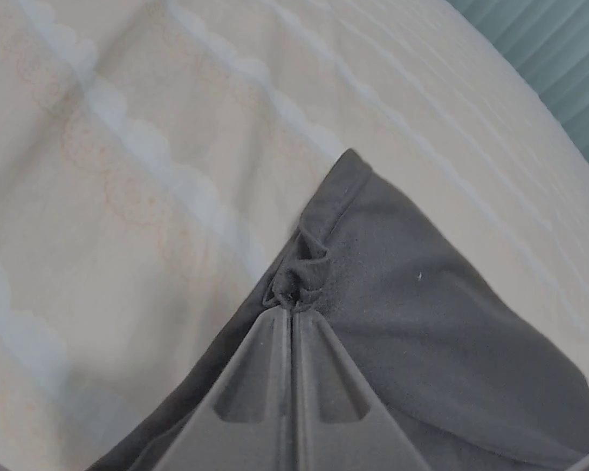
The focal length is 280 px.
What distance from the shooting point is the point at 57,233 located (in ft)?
0.25

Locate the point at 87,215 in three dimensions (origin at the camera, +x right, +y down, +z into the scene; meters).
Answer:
(-0.071, -0.004, 0.084)

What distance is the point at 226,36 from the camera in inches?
5.52

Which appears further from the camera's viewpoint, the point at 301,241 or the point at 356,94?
the point at 356,94

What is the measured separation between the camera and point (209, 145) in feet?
0.37

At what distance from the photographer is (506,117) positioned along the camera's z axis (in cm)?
35.1

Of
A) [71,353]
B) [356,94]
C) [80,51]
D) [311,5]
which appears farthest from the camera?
[311,5]

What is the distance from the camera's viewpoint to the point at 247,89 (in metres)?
0.13

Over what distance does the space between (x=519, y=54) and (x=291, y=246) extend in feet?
5.12

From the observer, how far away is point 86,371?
0.234ft

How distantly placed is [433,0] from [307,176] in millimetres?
884

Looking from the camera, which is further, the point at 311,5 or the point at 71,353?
the point at 311,5

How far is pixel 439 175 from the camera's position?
18.8cm

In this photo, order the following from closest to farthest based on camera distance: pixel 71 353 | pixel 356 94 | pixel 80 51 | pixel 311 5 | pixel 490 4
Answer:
pixel 71 353
pixel 80 51
pixel 356 94
pixel 311 5
pixel 490 4

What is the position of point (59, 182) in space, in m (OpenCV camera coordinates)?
(-0.084, -0.015, 0.081)

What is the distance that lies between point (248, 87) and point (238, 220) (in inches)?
3.02

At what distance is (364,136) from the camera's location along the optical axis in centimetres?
16.4

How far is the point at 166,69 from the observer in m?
0.11

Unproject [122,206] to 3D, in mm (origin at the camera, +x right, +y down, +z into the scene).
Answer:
(-61, -8, 90)

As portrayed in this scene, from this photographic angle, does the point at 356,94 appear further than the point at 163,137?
Yes

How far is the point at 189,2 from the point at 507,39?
1.50 metres

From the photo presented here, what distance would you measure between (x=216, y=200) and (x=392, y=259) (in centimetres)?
8.7

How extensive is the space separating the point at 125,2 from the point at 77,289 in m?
0.16
